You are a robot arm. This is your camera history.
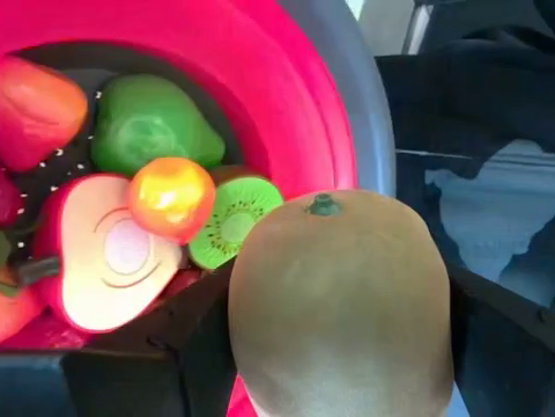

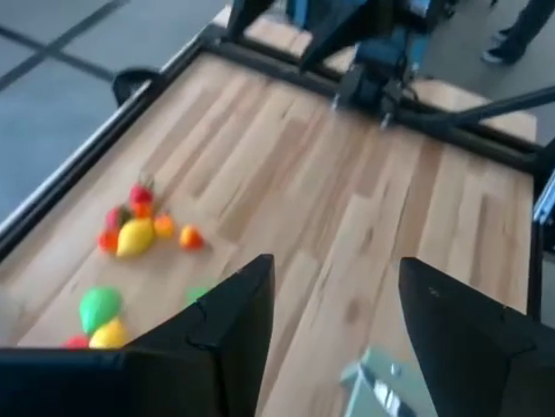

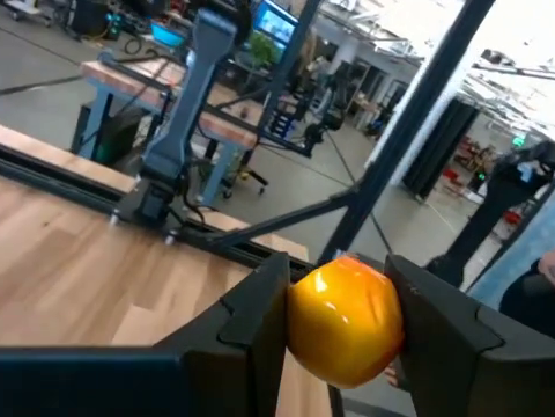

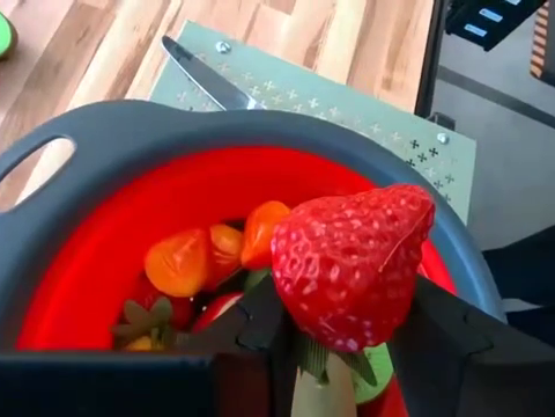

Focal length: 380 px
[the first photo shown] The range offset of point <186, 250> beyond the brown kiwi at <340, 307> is 9.6 cm.
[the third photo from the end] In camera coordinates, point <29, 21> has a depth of 217.8 cm.
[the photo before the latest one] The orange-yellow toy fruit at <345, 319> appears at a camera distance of 8.6 cm.
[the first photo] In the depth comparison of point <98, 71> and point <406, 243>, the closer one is point <406, 243>.
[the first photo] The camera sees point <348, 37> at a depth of 13.5 cm.
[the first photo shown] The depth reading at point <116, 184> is 14.4 cm.
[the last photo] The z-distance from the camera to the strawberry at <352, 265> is 6.9 cm.
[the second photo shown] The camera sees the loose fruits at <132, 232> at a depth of 53.2 cm.
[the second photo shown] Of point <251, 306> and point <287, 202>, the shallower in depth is point <251, 306>.
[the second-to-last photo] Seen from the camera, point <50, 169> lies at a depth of 74.7 cm.
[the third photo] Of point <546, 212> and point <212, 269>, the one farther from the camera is point <546, 212>.
